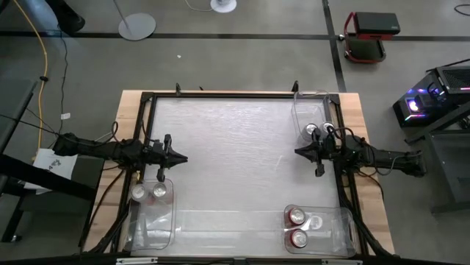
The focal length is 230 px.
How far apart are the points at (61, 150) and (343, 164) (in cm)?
108.2
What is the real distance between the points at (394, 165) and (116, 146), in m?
1.060
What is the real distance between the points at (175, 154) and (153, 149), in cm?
9.9
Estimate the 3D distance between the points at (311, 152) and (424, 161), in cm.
44.9
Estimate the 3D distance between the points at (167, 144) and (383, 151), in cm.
81.8
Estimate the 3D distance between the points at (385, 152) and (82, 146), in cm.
111.1
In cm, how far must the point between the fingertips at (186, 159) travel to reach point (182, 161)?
1.9
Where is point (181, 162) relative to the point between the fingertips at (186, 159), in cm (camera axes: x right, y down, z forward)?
-1.9, 1.1, -0.5
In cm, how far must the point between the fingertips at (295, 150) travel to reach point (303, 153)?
3.1
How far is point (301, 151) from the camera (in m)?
0.878
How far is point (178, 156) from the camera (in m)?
0.890
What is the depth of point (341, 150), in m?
0.856
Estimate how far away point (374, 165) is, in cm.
91.9
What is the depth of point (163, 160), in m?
0.864
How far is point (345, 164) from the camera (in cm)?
91.5
